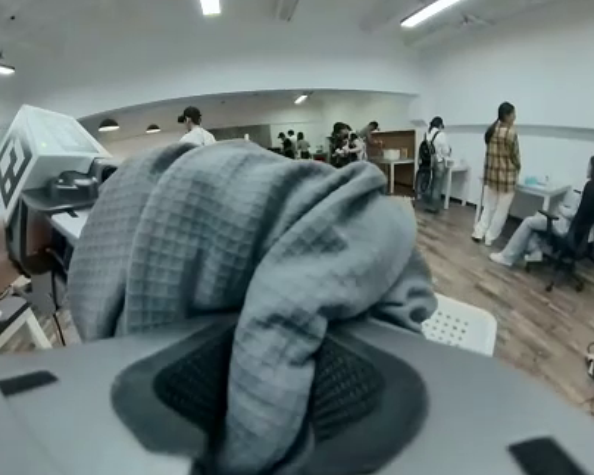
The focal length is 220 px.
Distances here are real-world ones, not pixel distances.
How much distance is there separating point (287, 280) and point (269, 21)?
4244 mm

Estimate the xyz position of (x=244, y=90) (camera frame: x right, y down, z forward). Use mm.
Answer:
(-787, -2313, 2954)

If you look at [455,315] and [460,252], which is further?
[460,252]

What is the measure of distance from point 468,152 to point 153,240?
4.67 m

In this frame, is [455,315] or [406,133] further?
[406,133]

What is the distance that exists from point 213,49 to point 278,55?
1.05m

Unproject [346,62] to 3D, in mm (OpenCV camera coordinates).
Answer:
(950, -2995, 3143)

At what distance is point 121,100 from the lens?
2426 mm

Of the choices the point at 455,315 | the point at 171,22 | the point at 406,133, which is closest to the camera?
the point at 455,315

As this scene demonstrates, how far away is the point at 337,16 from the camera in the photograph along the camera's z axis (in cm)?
272.5

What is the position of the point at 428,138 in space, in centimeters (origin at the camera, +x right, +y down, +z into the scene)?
(233.3, -162.5, 338.1)

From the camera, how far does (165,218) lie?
0.268ft

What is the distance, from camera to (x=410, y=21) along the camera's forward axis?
198.0 cm

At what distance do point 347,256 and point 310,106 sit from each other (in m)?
5.11

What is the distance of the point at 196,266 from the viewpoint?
88 mm

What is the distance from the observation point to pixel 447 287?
1848 mm

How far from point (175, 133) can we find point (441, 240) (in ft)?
17.02

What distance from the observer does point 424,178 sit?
3.72 metres

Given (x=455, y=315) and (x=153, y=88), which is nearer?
(x=455, y=315)

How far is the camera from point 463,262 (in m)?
2.14

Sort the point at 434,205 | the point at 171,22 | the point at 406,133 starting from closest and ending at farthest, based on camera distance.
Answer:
the point at 171,22
the point at 434,205
the point at 406,133

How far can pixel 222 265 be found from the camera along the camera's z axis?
0.09m

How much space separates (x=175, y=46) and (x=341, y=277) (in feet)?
13.44
